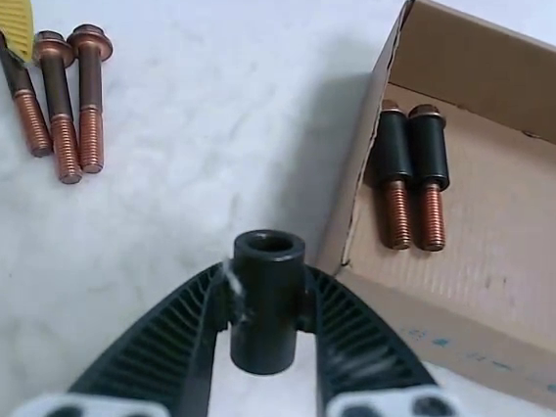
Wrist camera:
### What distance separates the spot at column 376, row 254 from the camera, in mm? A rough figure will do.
202 millimetres

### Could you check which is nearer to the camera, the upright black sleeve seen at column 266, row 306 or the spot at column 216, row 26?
the upright black sleeve seen at column 266, row 306

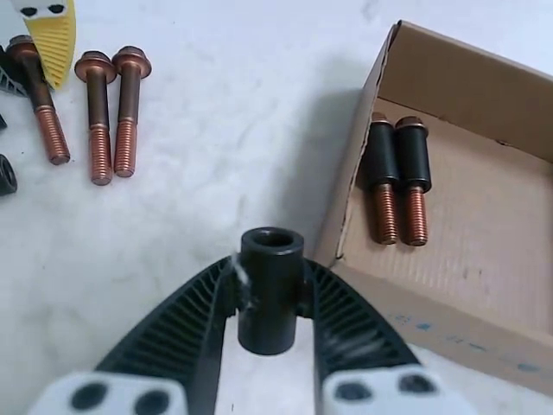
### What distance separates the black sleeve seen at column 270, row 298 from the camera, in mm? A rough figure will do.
119 millimetres

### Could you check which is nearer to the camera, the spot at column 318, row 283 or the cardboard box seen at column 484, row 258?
the spot at column 318, row 283

